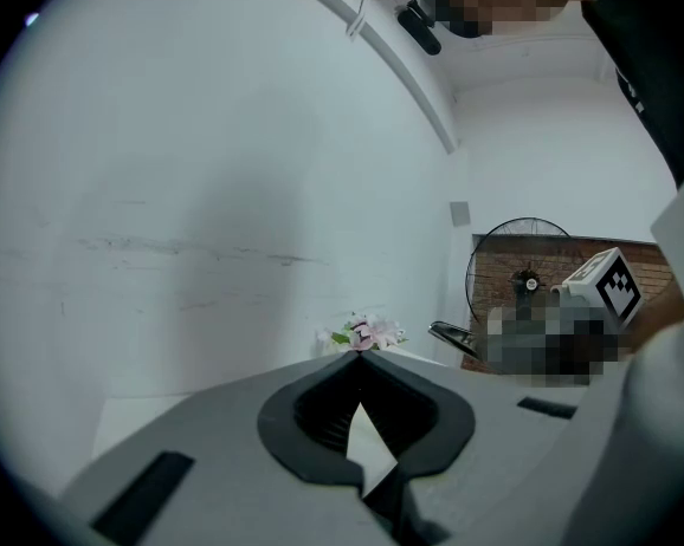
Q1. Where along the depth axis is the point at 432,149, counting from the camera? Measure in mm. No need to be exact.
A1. 952 mm.

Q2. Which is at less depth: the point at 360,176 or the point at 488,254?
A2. The point at 360,176.

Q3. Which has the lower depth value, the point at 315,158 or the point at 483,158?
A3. The point at 315,158.

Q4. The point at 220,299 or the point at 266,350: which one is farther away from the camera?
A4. The point at 266,350.

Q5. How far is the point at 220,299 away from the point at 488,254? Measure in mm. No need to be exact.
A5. 1771 mm.

